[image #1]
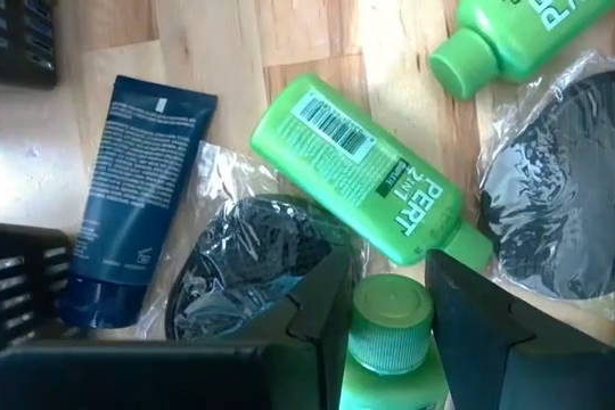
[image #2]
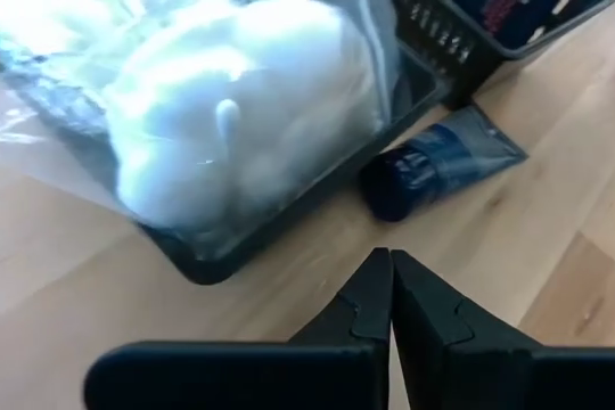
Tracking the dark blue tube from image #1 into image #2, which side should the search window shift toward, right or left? right
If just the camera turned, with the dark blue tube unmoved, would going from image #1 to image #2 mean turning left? yes
